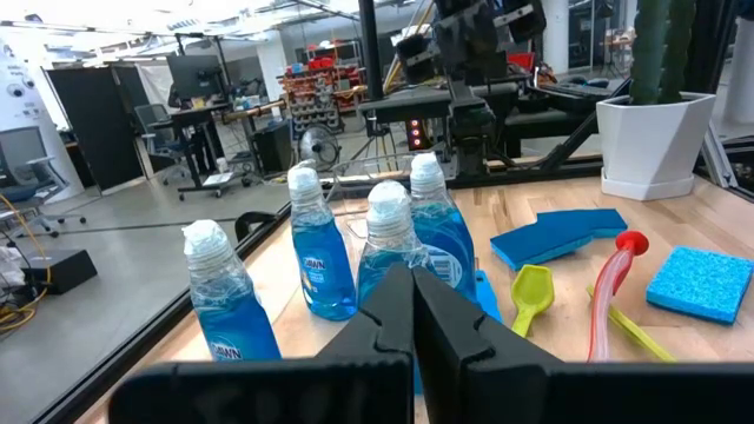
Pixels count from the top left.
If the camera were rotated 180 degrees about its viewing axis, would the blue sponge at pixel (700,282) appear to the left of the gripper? yes
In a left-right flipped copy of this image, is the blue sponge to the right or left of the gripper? left
